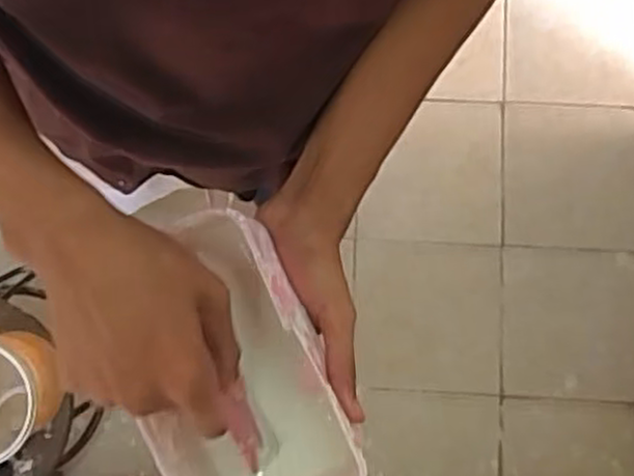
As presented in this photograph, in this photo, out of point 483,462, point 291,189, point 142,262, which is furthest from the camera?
point 483,462

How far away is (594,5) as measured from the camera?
160.1 cm

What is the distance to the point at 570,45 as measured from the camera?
1.596m

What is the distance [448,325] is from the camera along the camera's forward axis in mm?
1632

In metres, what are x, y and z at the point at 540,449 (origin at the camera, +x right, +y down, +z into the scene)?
(0.447, 0.423, 1.602)

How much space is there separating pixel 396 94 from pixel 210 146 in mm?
125

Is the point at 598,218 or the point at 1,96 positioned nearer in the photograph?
the point at 1,96

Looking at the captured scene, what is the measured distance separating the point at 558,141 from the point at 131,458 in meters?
1.081

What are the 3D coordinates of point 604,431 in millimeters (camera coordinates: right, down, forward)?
(578, 388, 1611)

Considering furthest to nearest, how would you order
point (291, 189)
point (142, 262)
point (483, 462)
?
point (483, 462) → point (291, 189) → point (142, 262)

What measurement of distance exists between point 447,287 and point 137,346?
4.326 feet

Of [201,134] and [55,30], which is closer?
[55,30]

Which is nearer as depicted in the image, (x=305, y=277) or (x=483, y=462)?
(x=305, y=277)

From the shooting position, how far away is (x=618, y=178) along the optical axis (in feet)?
5.233

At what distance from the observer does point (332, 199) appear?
0.485 m

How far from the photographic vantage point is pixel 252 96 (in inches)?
17.76

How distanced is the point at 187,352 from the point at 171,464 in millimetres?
109

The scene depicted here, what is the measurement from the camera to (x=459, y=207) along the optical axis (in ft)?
5.345

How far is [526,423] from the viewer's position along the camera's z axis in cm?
159.2

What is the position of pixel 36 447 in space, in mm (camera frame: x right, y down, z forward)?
(-402, 299, 1089)

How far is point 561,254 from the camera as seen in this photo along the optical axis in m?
1.586

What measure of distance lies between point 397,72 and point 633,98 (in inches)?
51.31
